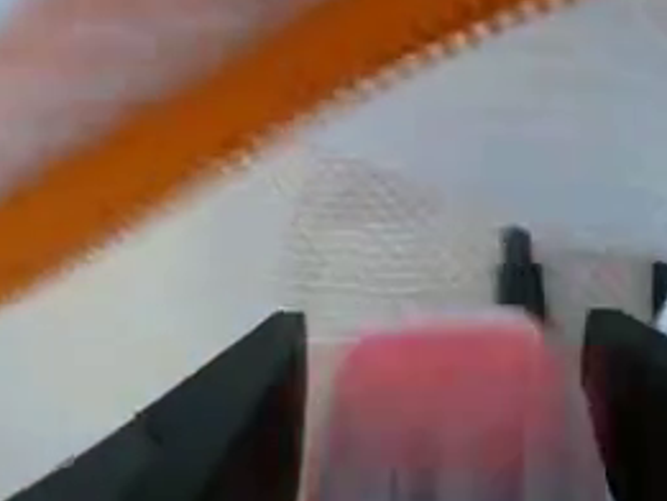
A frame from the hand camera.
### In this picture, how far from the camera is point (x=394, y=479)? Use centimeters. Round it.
The depth is 10cm.

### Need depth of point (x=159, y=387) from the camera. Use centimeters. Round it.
Roughly 19cm from the viewpoint.

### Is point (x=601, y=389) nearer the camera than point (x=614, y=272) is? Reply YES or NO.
YES.

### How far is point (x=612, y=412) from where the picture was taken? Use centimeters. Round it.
Point (x=612, y=412) sits about 10cm away.

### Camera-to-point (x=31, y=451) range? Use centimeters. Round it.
I'd say 20cm.

